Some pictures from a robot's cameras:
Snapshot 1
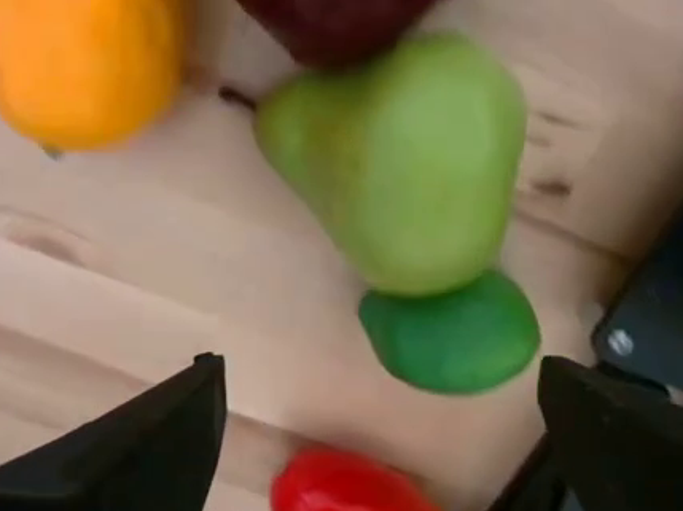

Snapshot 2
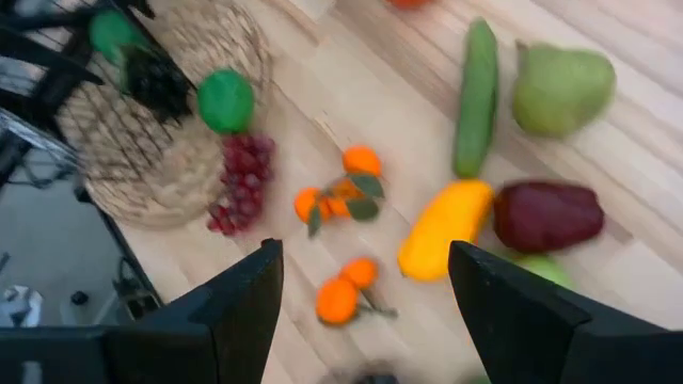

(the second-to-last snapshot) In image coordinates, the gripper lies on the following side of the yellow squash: right.
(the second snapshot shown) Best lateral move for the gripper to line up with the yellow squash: right.
